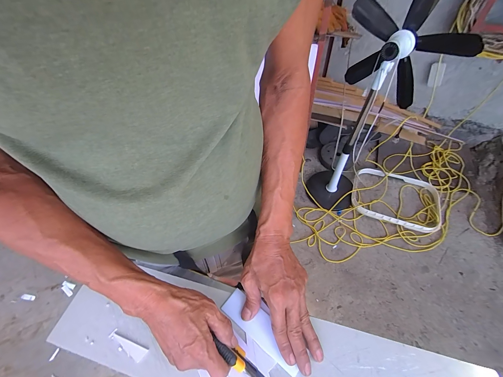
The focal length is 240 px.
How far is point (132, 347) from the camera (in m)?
0.338
